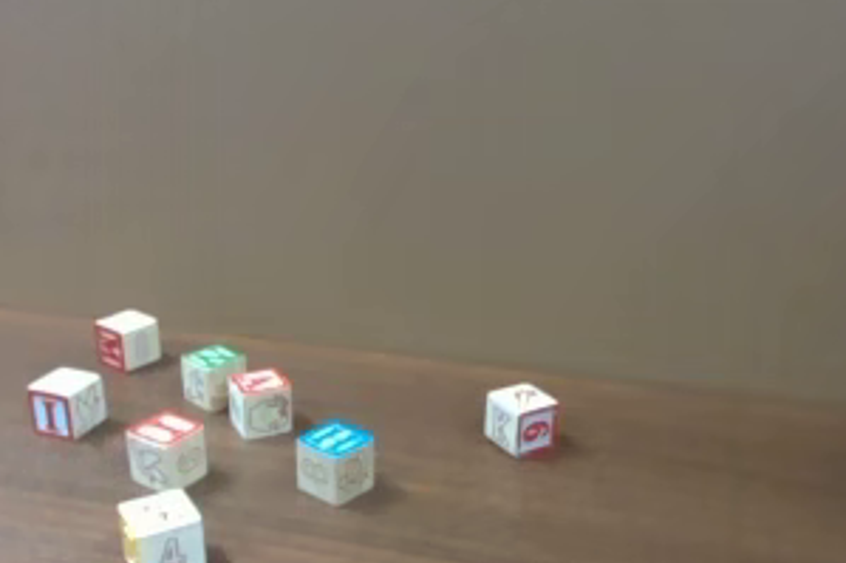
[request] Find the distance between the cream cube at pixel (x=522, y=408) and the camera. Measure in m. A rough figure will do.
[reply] The depth is 0.52m.
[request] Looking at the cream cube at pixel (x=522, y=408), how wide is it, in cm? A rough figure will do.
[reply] About 4cm, judging by the image.
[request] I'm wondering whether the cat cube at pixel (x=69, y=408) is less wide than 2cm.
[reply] no
